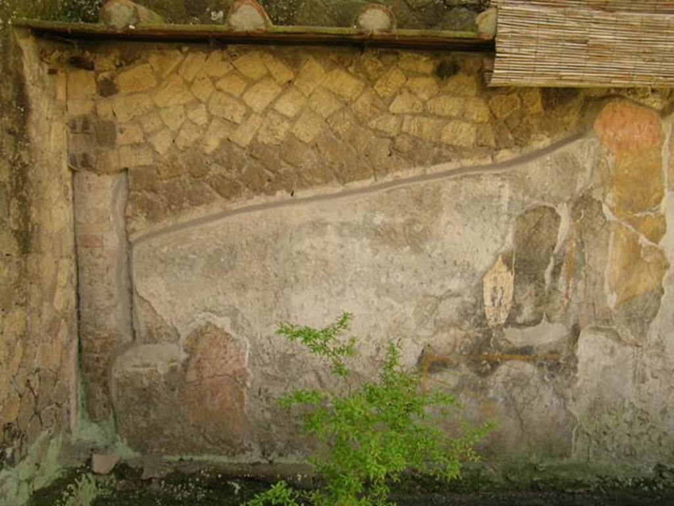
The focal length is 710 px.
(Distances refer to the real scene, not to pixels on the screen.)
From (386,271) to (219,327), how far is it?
81cm

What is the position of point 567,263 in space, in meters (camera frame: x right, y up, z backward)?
(1.07, -0.05, -3.28)

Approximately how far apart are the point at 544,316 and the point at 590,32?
1282 millimetres

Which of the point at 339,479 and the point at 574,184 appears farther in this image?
the point at 574,184

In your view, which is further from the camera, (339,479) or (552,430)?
(552,430)

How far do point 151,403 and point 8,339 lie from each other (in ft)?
2.66

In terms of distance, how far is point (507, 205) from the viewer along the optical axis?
324 centimetres

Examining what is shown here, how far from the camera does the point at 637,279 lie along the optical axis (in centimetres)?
330

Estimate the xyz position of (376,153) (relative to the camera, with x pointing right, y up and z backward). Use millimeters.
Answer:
(176, 449, -3193)

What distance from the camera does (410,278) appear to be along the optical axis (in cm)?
326

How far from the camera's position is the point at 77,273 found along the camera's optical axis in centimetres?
324

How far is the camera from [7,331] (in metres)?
2.68

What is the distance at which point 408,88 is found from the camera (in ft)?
10.4

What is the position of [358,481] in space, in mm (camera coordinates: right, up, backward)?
(74, -792, -2461)

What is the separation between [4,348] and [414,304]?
5.66 feet

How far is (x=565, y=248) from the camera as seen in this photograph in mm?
3268

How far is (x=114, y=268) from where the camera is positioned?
3250 mm

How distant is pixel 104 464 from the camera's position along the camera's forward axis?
10.7 ft

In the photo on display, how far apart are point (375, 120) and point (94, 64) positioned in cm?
126

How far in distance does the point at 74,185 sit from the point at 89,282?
0.45m
